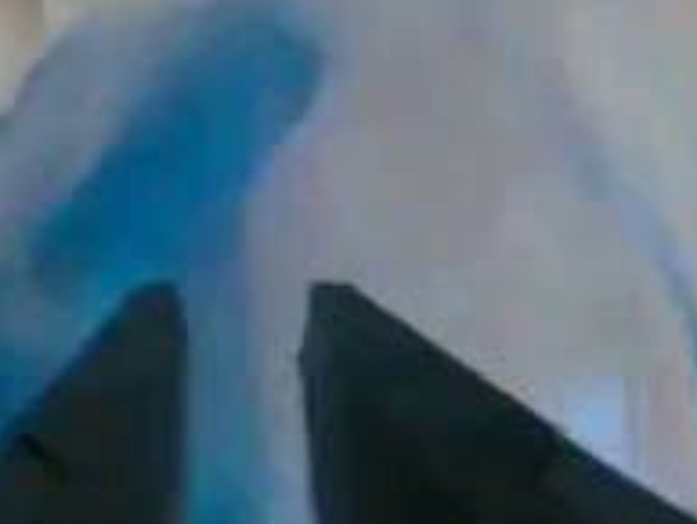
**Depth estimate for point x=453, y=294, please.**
27.6 cm or so.

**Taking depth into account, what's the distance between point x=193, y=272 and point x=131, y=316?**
roughly 17.4 cm

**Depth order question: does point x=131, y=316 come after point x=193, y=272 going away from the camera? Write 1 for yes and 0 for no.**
0

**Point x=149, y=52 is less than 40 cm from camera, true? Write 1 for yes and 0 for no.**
1

